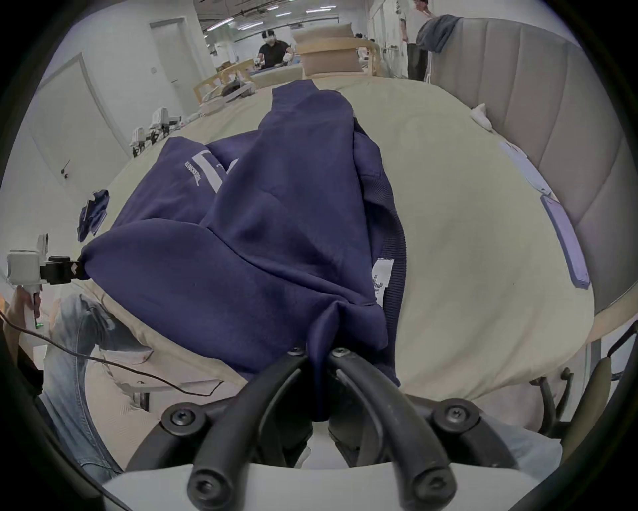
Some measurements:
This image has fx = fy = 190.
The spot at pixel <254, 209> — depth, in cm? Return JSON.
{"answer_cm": 16.9}
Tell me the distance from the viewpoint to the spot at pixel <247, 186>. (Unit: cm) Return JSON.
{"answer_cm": 18.5}
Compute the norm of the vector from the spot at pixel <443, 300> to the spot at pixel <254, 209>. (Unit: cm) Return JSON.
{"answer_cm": 18.5}
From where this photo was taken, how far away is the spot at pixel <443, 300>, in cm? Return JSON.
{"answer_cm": 12.9}
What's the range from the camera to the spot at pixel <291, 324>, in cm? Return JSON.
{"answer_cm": 12.2}
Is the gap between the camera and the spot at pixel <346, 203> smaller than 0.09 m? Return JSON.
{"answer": false}
